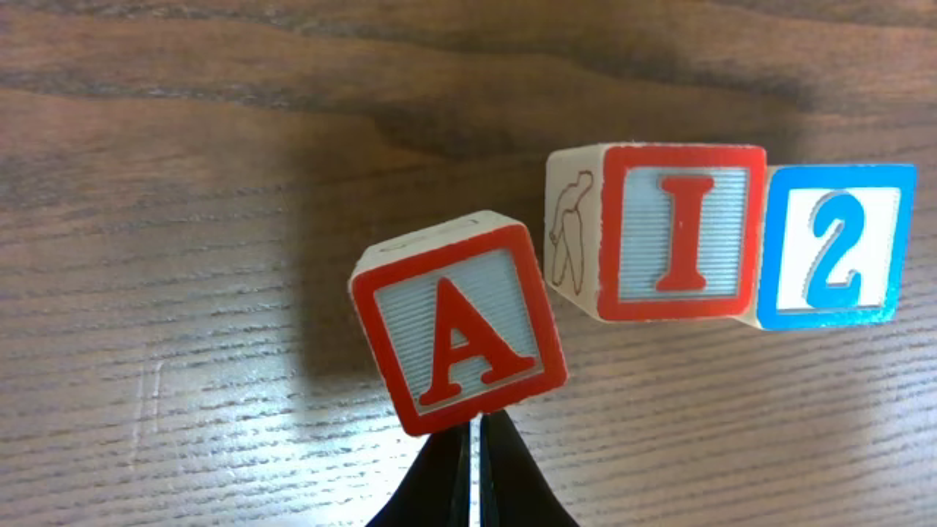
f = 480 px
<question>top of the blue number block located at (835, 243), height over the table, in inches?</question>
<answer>It reaches 1.2 inches.</answer>
